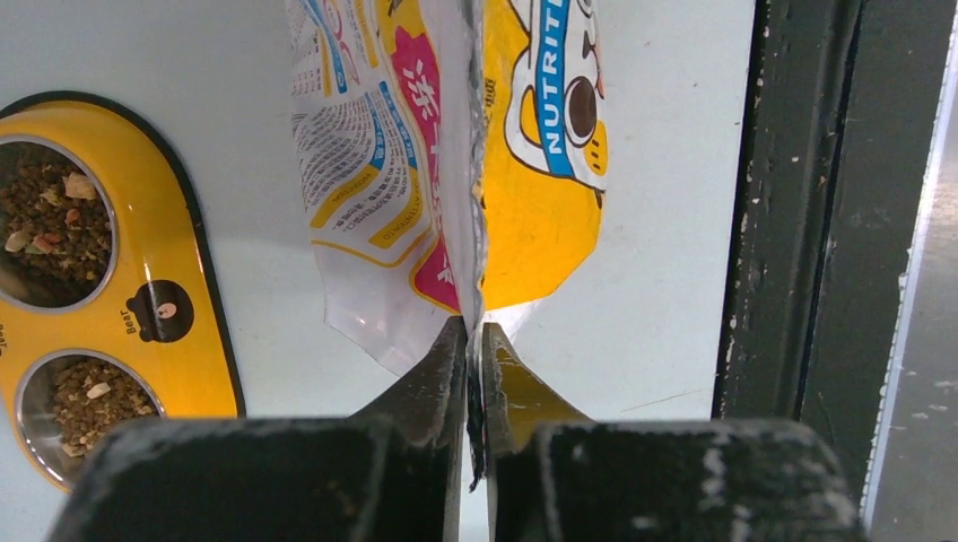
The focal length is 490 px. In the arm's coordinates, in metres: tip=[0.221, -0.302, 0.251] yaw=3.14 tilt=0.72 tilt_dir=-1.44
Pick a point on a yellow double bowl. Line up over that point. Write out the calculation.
Yellow double bowl: at (118, 328)
Spot straight below the gripper: (513, 241)
Gap right in the picture ≈ -0.313 m
Gap up in the picture ≈ -0.066 m
Picture right, in the arm's axes = (cos(yaw), sin(yaw)) = (cos(3.14), sin(3.14)) = (-1.000, 0.002)
Picture up, in the arm's axes = (-sin(yaw), cos(yaw)) = (-0.002, -1.000)
Move = gap right * picture right + gap up * picture up = -0.313 * (-1.000, 0.002) + (-0.066) * (-0.002, -1.000) = (0.313, 0.065) m
Goal = tip + move = (0.221, -0.302) + (0.313, 0.065) = (0.534, -0.237) m
Length of the move = sqrt(0.313^2 + 0.065^2) = 0.320 m
Already lined up (within 0.02 m)? 0.320 >= 0.02, so no
